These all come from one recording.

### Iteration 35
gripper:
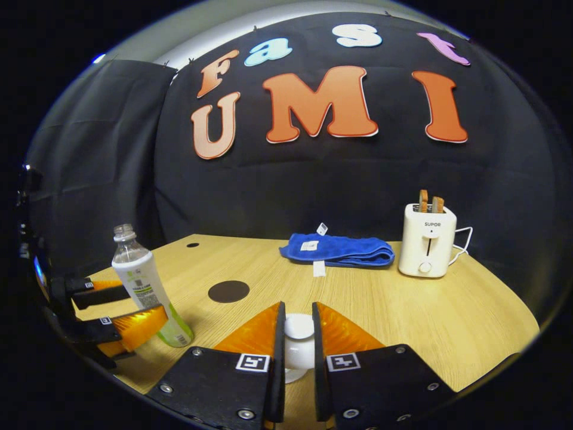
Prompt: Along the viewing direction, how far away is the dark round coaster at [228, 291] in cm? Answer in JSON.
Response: {"estimate_cm": 38.0}


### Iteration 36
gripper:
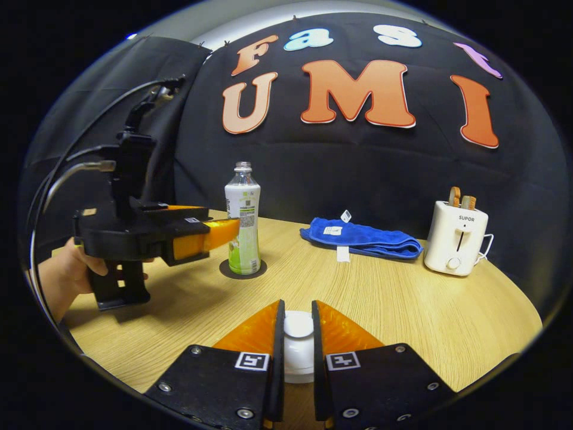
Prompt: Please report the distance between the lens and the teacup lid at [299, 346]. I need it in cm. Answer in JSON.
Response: {"estimate_cm": 9.3}

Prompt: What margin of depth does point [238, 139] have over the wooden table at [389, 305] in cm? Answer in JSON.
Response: {"estimate_cm": 50.0}

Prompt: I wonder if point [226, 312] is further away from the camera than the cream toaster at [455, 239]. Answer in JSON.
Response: {"estimate": false}

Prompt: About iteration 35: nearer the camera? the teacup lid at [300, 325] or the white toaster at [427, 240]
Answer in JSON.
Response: {"estimate": "teacup lid"}

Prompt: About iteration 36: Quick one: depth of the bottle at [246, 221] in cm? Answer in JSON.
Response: {"estimate_cm": 30.4}

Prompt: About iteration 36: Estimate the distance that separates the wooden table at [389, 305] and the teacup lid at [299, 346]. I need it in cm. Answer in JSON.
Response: {"estimate_cm": 21.7}

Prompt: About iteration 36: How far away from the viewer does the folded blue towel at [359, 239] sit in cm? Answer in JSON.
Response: {"estimate_cm": 47.4}

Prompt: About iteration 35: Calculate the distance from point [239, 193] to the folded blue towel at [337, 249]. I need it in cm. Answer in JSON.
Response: {"estimate_cm": 45.9}

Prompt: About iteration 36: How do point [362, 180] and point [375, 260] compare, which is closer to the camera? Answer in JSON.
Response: {"estimate": "point [375, 260]"}

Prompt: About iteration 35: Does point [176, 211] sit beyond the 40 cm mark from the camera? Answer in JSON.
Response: {"estimate": true}

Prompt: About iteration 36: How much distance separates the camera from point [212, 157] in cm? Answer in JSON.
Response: {"estimate_cm": 82.6}

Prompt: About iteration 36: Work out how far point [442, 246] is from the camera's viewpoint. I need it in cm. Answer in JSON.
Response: {"estimate_cm": 29.9}

